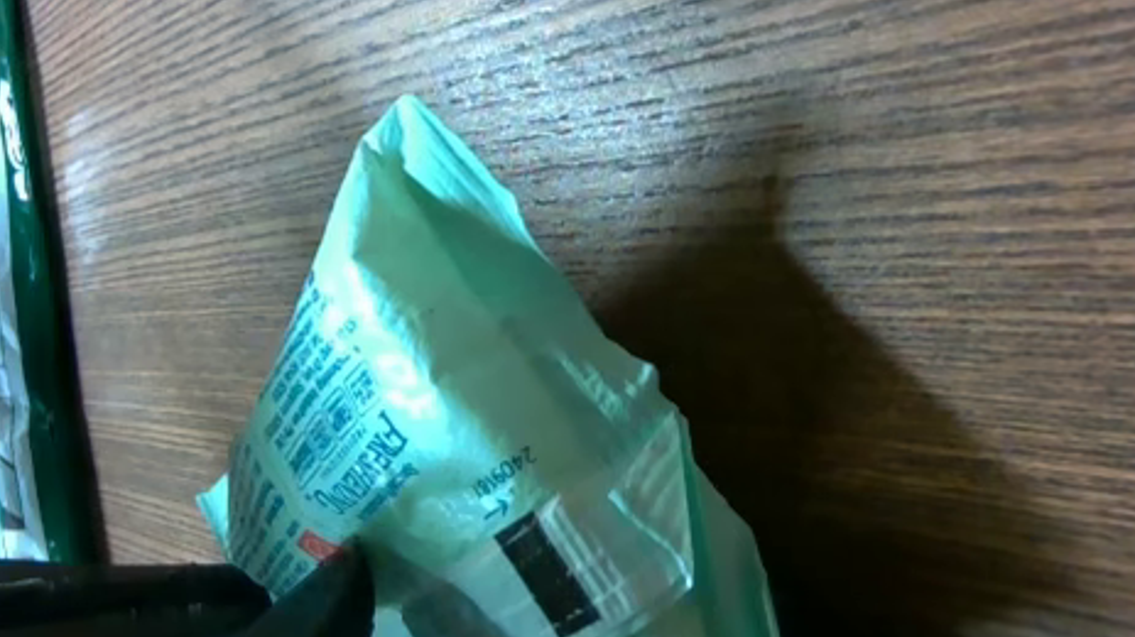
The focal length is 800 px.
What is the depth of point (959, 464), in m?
0.081
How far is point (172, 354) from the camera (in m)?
0.186
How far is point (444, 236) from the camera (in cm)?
7.9
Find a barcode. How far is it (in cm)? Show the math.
Pixel: (555, 591)
Opposite edges: (513, 522), (580, 628)
Size in the image = sqrt((580 - 513)^2 + (628 - 522)^2) = 125 px
Actual size ≈ 1.1 cm
Depth = focal length * actual size / size in the image = 800 * 1.1 / 125 = 7.0 cm
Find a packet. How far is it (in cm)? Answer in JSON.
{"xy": [464, 439], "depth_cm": 7.2}
